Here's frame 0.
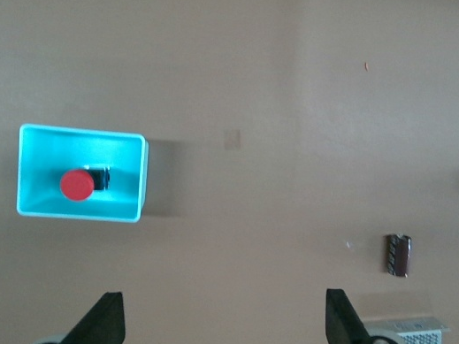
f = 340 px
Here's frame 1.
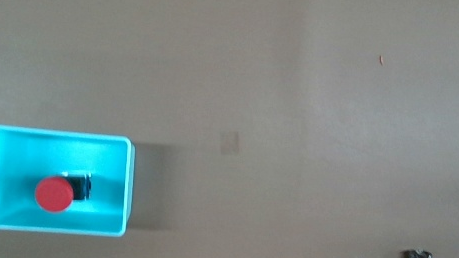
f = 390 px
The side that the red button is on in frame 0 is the left.
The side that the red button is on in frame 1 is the left.
